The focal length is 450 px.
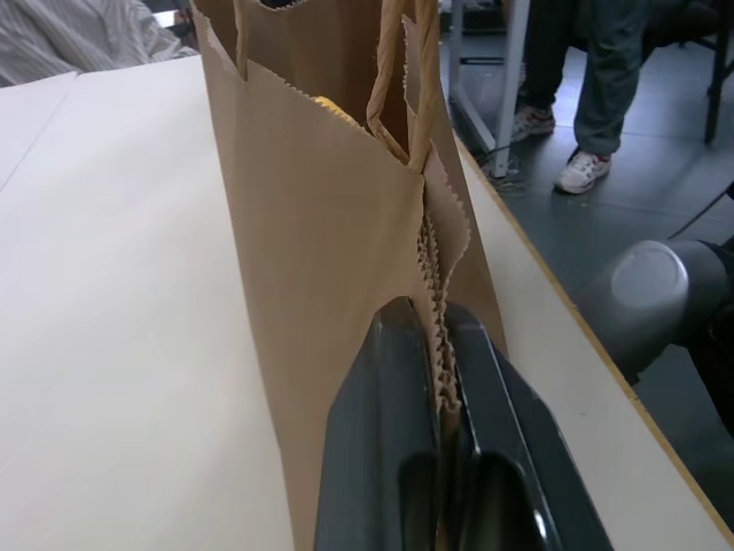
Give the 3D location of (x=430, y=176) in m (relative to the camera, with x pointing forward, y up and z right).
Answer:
(0.082, 0.018, 0.012)

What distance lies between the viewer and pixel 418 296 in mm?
76

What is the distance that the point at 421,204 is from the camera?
0.253ft

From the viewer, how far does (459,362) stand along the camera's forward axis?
0.222ft

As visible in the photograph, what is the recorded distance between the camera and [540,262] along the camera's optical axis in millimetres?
290

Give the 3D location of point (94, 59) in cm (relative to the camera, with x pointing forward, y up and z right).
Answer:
(91.8, 44.8, -55.1)

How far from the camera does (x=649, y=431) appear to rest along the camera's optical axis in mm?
204

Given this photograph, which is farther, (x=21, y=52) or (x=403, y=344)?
(x=21, y=52)

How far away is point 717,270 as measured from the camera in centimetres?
35.8

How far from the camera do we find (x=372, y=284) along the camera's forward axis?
94mm

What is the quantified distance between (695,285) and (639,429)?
21.4cm

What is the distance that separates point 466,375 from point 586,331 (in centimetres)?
21.0

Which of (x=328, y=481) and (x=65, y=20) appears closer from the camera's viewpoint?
(x=328, y=481)

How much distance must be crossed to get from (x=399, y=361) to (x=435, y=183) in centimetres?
3.4

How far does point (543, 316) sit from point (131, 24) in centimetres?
102.3

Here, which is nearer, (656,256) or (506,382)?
(506,382)

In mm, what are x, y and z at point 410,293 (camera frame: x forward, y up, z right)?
(79, -3, 8)

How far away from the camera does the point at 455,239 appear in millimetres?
80

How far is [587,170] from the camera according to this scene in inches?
50.17

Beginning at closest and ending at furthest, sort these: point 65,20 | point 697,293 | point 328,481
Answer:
point 328,481, point 697,293, point 65,20

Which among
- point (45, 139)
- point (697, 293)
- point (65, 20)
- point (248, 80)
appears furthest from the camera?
point (65, 20)

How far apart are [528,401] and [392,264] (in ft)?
0.113
